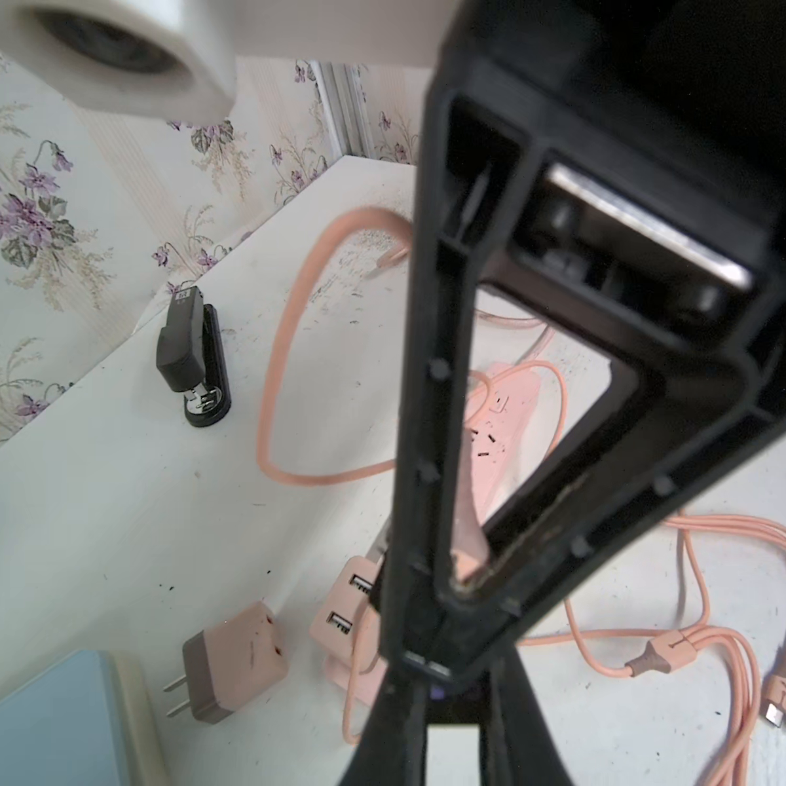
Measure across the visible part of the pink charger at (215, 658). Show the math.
Actual span ≈ 4.5 cm
Edge pixels: (198, 632), (246, 702)
Span in the image = sqrt((246 - 198)^2 + (702 - 632)^2) = 85 px
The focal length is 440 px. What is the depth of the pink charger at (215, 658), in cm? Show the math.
Depth = focal length * actual span / span in the image = 440 * 4.5 / 85 = 23.3 cm
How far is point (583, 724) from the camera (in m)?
0.23
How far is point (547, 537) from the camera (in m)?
0.07
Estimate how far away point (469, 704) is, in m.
0.08
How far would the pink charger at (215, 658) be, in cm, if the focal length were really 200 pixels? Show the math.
Depth = focal length * actual span / span in the image = 200 * 4.5 / 85 = 10.6 cm
